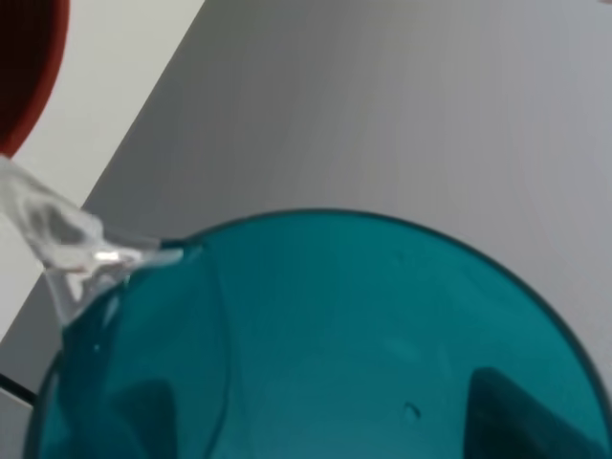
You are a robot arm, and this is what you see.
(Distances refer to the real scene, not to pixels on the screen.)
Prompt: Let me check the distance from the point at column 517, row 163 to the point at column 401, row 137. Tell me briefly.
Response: Roughly 0.080m.

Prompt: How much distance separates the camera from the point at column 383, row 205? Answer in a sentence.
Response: It's about 0.386m away.

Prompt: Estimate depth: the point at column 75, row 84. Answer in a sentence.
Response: The depth is 0.234m.

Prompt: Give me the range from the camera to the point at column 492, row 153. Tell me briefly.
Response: 0.393m or so.

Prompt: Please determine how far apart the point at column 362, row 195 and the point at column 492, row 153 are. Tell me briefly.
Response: roughly 0.092m

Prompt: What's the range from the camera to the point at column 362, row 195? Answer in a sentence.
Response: I'd say 0.386m.

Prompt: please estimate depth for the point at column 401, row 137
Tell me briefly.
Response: 0.392m from the camera.

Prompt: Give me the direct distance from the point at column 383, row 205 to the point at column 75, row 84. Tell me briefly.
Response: About 0.213m, straight-line.

